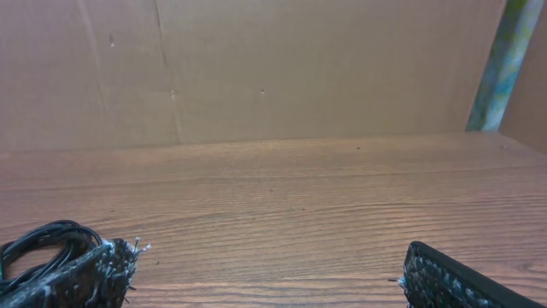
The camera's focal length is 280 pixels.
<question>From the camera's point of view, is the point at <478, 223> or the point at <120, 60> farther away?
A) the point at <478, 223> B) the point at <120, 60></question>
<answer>B</answer>
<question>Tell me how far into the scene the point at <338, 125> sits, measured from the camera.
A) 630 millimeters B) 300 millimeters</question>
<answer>A</answer>
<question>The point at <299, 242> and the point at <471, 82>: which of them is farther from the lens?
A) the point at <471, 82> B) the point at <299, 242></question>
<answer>A</answer>
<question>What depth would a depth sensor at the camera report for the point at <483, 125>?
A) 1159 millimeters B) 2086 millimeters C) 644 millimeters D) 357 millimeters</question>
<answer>C</answer>
